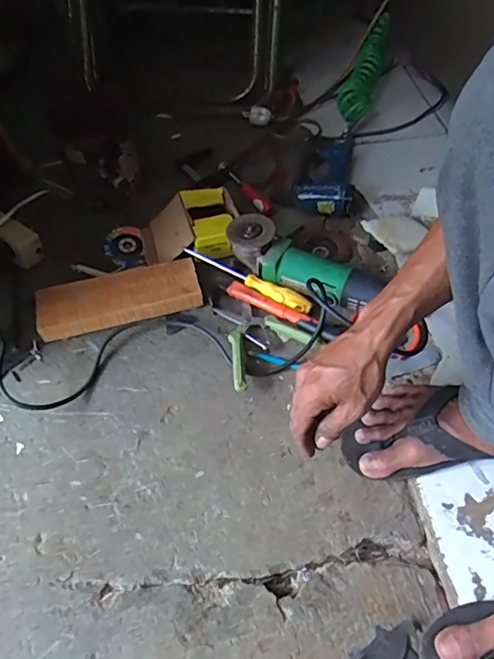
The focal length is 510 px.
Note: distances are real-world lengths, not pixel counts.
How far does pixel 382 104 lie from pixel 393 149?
0.517 feet

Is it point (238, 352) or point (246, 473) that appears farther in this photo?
point (238, 352)

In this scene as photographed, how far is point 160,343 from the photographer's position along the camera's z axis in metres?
0.734

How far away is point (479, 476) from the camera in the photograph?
0.588 meters

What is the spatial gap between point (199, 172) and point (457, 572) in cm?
78.0

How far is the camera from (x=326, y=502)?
58.8cm

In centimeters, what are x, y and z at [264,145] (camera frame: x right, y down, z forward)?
(3.6, -37.3, 102.5)

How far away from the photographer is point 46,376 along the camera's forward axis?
703mm

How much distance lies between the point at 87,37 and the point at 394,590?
1279 mm

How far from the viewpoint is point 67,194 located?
0.878 meters

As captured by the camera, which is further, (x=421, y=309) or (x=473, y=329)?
(x=421, y=309)

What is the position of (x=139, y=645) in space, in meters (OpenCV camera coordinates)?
(-0.107, 0.316, 0.506)

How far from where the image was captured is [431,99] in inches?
42.61

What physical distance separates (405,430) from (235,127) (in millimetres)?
770

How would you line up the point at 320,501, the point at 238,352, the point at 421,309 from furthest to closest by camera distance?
the point at 238,352, the point at 320,501, the point at 421,309

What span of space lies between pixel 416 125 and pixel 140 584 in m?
0.964

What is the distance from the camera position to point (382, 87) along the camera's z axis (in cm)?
112.4

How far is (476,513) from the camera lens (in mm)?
562

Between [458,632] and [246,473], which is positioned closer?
[458,632]

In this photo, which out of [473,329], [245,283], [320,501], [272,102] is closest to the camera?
[473,329]

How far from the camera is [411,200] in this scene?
0.894 m

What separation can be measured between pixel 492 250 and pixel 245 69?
4.016 ft

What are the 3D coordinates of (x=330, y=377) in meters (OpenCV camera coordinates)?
(0.082, 0.047, 0.492)
